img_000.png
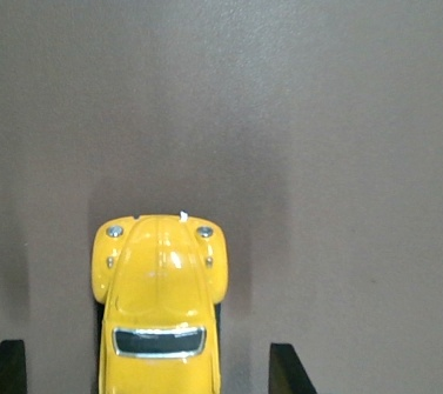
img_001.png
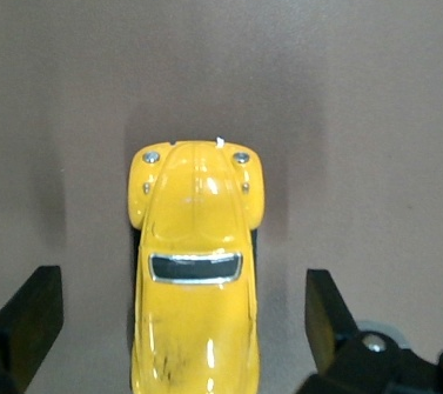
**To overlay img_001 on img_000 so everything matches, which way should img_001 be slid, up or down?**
Down

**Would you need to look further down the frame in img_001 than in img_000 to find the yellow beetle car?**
No

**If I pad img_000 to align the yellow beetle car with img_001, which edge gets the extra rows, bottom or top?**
Bottom

